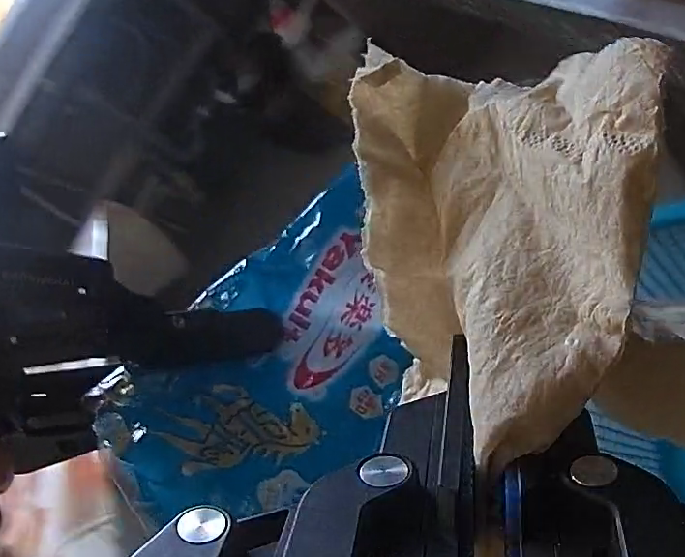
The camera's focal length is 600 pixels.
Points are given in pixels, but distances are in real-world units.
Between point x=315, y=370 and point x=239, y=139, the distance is 4.8ft.
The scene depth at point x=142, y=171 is 5.5ft.
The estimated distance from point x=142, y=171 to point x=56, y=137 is 0.9ft.
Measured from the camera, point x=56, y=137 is 5.1ft away.
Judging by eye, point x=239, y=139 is 5.2ft from the camera.
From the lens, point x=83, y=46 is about 4.0ft away.
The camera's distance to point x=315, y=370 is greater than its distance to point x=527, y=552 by 0.5ft.
